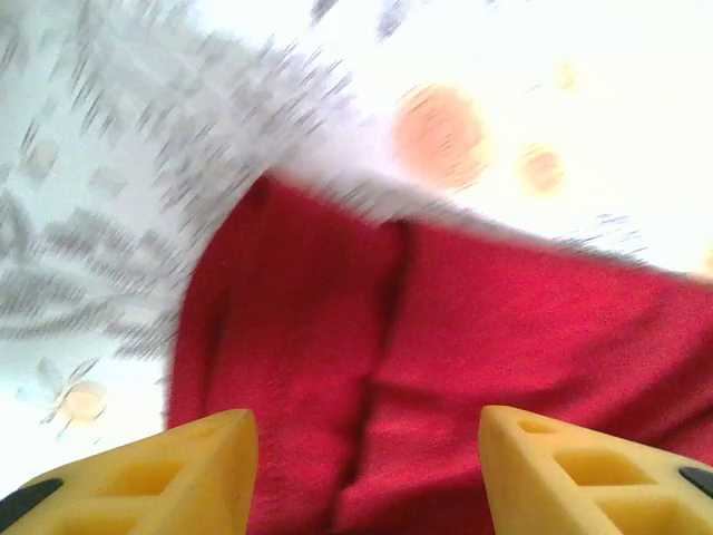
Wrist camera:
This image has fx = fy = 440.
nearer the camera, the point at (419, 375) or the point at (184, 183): The point at (184, 183).
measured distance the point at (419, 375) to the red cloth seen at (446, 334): 0.6 inches.
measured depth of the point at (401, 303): 5.6 inches.
